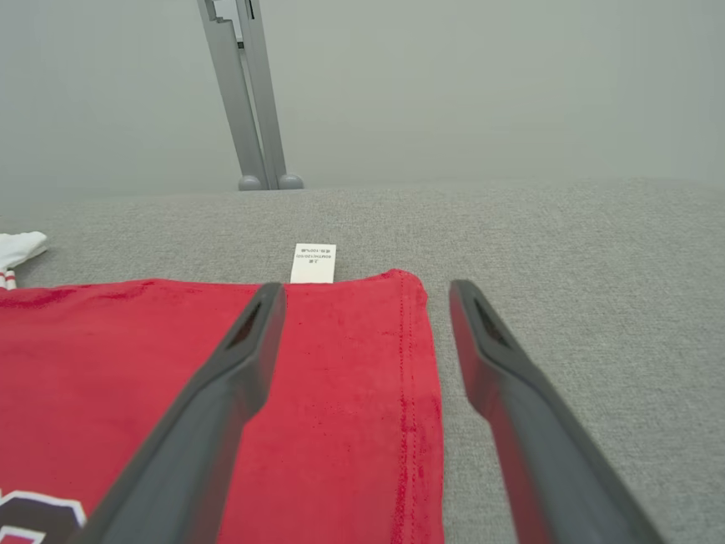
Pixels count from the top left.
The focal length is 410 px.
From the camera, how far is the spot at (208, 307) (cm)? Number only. 24.4
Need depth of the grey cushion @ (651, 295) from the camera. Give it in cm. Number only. 25.2
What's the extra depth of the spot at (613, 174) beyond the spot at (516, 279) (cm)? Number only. 39.9
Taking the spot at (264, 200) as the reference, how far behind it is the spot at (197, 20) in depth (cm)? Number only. 15.8
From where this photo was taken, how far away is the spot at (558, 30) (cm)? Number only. 53.7
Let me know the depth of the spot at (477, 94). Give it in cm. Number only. 59.3
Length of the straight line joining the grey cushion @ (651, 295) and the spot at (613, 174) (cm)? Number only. 50.1
